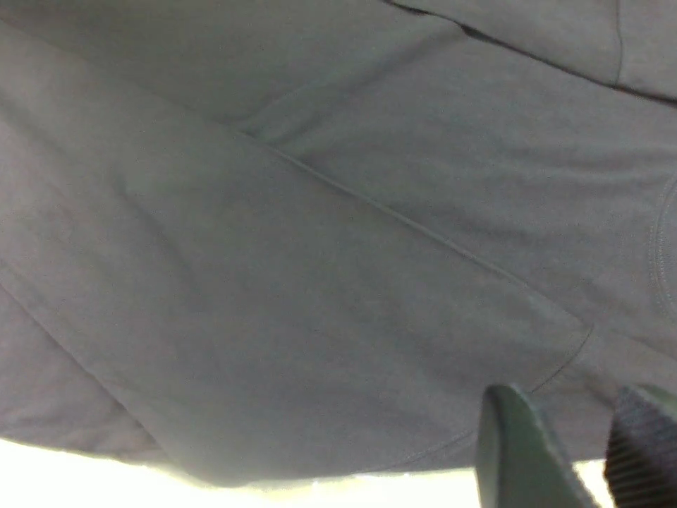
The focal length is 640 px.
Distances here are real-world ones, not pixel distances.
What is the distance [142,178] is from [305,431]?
183 mm

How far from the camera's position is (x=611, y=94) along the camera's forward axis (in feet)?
1.336

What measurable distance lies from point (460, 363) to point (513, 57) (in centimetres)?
19.9

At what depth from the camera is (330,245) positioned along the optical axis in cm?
38.6

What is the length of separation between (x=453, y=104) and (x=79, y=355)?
0.274m

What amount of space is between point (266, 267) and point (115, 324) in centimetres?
9.5

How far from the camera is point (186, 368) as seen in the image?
14.61 inches

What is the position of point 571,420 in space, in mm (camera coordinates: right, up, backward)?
(130, -94, -358)

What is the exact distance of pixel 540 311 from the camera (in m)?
0.374

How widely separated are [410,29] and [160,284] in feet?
0.741

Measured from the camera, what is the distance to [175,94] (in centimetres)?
41.3

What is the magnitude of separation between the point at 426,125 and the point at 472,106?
0.032 metres

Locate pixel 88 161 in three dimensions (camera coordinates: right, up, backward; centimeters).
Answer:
(-15.6, 5.7, -40.2)

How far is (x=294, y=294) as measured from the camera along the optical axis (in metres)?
0.379

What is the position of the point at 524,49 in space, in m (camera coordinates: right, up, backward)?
(0.119, 0.131, -0.414)

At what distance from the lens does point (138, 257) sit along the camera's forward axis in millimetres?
387

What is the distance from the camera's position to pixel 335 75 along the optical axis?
1.348 feet

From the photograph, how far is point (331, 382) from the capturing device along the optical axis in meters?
0.367
